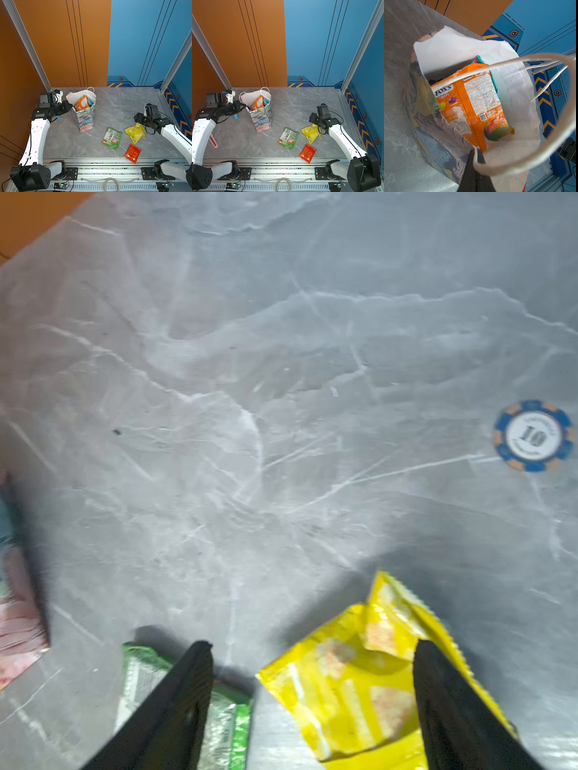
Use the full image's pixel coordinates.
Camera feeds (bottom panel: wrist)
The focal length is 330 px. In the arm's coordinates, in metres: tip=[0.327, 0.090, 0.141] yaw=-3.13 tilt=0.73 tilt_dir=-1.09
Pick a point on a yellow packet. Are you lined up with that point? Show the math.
Yellow packet: at (335, 682)
Spot straight below the gripper: (362, 604)
Error right in the picture ~ -0.017 m
Error up in the picture ~ -0.039 m
Picture right, in the arm's axes = (cos(yaw), sin(yaw)) = (cos(-3.13), sin(-3.13)) = (-1.000, -0.012)
Picture up, in the arm's axes = (-sin(yaw), cos(yaw)) = (0.012, -1.000)
Move = error right * picture right + error up * picture up = -0.017 * (-1.000, -0.012) + (-0.039) * (0.012, -1.000) = (0.017, 0.039) m
New position = tip + move = (0.327, 0.090) + (0.017, 0.039) = (0.344, 0.129) m
Distance to move = sqrt(0.017**2 + 0.039**2) = 0.043 m
Lined up (within 0.02 m)? 0.043 >= 0.02, so no
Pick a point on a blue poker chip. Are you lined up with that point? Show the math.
Blue poker chip: at (534, 435)
Spot straight below the gripper: (362, 604)
Error right in the picture ~ 0.094 m
Error up in the picture ~ 0.085 m
Picture right, in the arm's axes = (cos(yaw), sin(yaw)) = (cos(-3.13), sin(-3.13)) = (-1.000, -0.012)
Picture up, in the arm's axes = (-sin(yaw), cos(yaw)) = (0.012, -1.000)
Move = error right * picture right + error up * picture up = 0.094 * (-1.000, -0.012) + 0.085 * (0.012, -1.000) = (-0.093, -0.086) m
New position = tip + move = (0.327, 0.090) + (-0.093, -0.086) = (0.234, 0.004) m
Distance to move = sqrt((-0.093)**2 + (-0.086)**2) = 0.127 m
Lined up (within 0.02 m)? 0.127 >= 0.02, so no
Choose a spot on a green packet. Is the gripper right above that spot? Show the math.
Green packet: at (136, 677)
Spot straight below the gripper: (362, 604)
Error right in the picture ~ -0.191 m
Error up in the picture ~ -0.072 m
Picture right, in the arm's axes = (cos(yaw), sin(yaw)) = (cos(-3.13), sin(-3.13)) = (-1.000, -0.012)
Picture up, in the arm's axes = (-sin(yaw), cos(yaw)) = (0.012, -1.000)
Move = error right * picture right + error up * picture up = -0.191 * (-1.000, -0.012) + (-0.072) * (0.012, -1.000) = (0.190, 0.074) m
New position = tip + move = (0.327, 0.090) + (0.190, 0.074) = (0.517, 0.164) m
Distance to move = sqrt(0.190**2 + 0.074**2) = 0.204 m
Lined up (within 0.02 m)? 0.204 >= 0.02, so no
